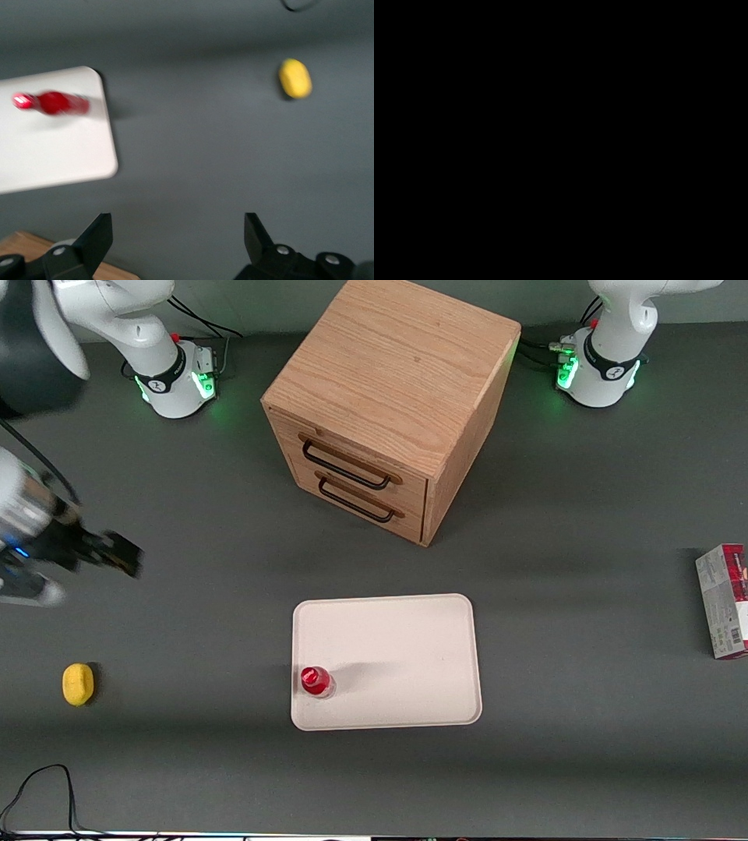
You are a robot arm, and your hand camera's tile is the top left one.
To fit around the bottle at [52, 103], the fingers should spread 4.4 cm.
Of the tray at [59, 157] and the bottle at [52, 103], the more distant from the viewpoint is the tray.
